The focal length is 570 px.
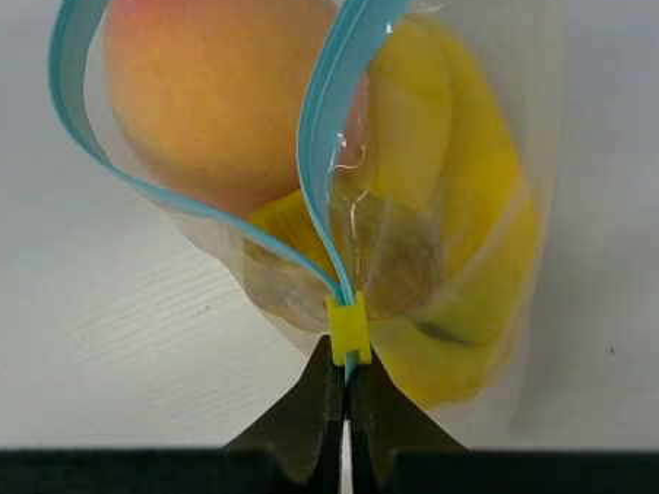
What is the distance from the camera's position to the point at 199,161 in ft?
0.510

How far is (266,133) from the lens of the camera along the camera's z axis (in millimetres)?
155

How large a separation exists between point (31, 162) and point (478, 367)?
25.7 centimetres

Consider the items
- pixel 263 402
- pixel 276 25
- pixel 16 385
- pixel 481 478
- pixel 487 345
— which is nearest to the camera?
pixel 481 478

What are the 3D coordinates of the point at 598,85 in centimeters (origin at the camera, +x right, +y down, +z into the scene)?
(13.0, -7.8, 27.4)

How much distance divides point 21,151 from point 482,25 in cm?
25.4

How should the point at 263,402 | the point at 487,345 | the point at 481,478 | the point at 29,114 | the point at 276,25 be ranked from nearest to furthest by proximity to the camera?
the point at 481,478 → the point at 276,25 → the point at 487,345 → the point at 263,402 → the point at 29,114

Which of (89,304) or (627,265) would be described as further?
(89,304)

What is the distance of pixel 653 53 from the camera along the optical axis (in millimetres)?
274

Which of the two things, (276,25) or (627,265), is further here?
(627,265)

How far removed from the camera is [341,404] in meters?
0.099

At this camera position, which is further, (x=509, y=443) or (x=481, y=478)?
(x=509, y=443)

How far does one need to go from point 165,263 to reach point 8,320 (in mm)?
89

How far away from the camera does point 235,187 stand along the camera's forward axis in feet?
0.520

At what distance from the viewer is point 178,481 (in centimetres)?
3.3

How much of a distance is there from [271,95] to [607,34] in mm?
207

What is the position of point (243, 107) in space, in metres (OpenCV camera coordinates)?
(-0.023, -0.036, 0.153)

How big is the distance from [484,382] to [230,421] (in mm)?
118

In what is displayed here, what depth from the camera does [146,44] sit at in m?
0.155

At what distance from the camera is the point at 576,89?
0.904 ft

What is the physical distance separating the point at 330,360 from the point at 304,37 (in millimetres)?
90

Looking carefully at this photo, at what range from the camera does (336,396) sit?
0.332ft

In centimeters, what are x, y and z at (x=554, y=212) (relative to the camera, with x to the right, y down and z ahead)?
(10.5, -1.6, 26.3)
